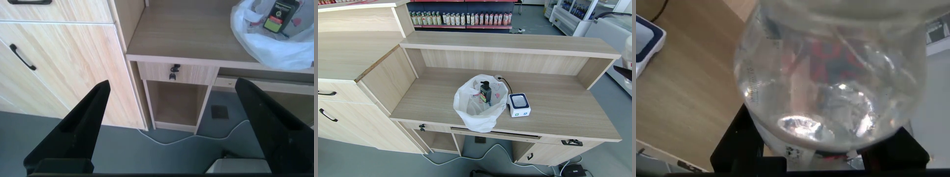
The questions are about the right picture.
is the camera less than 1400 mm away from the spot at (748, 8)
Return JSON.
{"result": true}
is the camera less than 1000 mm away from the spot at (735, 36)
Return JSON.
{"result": true}
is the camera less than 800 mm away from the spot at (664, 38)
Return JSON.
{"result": true}
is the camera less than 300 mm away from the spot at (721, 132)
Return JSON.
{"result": false}
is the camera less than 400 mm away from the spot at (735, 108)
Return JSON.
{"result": false}
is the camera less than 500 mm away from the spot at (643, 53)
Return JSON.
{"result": true}
